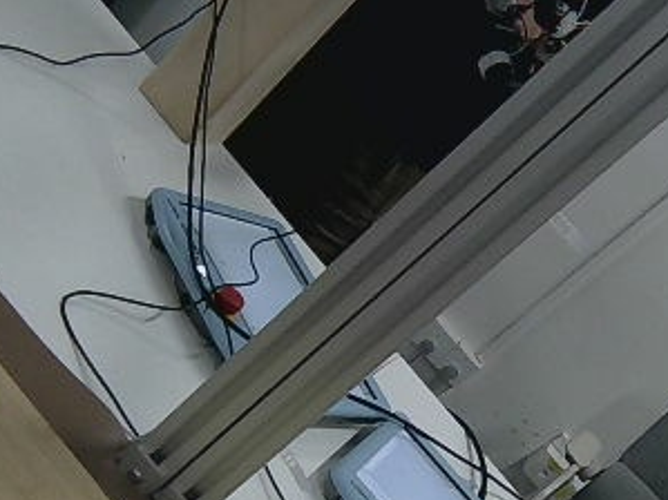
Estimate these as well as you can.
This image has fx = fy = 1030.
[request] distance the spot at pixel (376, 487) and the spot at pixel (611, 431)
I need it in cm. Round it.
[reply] 164 centimetres.
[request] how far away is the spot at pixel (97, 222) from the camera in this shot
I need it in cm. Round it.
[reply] 106 centimetres.
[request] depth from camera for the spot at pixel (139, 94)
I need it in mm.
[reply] 1337 millimetres.
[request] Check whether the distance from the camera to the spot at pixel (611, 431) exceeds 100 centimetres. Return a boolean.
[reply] True
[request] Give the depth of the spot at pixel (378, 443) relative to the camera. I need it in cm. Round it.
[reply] 108 centimetres.
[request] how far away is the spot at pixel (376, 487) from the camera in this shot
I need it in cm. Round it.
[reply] 102 centimetres.
